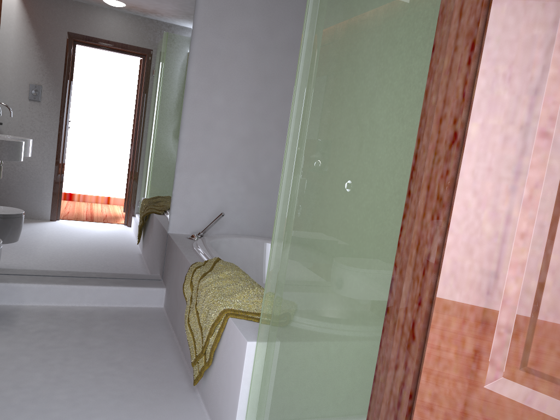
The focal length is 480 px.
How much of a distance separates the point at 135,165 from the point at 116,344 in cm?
114

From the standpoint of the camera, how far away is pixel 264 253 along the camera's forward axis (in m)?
3.32

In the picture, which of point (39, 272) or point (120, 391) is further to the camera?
point (39, 272)

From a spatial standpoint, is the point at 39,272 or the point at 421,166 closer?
the point at 421,166

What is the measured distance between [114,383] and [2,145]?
5.19 feet

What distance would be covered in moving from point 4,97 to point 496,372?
2943 mm

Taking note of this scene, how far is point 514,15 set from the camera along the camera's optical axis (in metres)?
0.60

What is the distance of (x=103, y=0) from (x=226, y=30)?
0.76 m

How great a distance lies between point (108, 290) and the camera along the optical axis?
298 centimetres

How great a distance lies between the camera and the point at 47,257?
9.75 ft

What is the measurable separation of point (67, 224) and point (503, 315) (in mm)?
2855

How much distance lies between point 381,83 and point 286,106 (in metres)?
2.33

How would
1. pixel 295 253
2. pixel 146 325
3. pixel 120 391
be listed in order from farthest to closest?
pixel 146 325
pixel 120 391
pixel 295 253

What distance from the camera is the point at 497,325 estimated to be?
613 mm

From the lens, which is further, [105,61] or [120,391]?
[105,61]

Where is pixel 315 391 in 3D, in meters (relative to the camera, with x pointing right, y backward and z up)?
(0.09, -1.27, -0.48)

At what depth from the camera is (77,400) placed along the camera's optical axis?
1.93 meters

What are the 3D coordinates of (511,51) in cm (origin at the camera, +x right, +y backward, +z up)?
(29, -61, 20)

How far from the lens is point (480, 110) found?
2.07 feet

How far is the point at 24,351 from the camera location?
2260mm

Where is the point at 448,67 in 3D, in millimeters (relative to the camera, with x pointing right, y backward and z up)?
(250, -718, 211)

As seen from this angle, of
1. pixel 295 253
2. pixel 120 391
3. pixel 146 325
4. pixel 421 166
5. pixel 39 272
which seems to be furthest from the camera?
pixel 39 272

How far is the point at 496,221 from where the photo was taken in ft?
2.02
